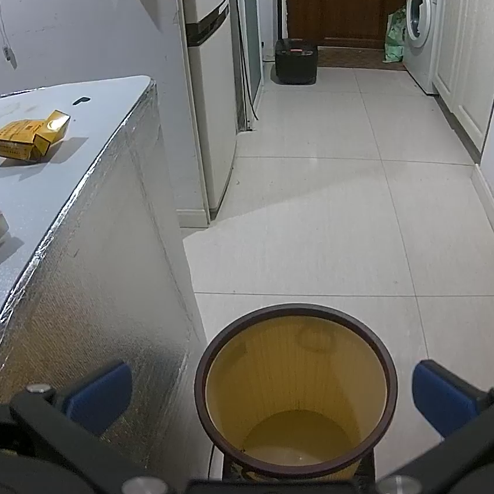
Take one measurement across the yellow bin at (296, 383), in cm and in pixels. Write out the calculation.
True size ≈ 24.6 cm
Edges: (194, 391), (397, 392)
Size in pixels = sqrt((397 - 194)^2 + (392 - 391)^2) = 203 px
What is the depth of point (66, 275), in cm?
38.0
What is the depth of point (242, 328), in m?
0.584
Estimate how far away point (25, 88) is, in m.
1.160
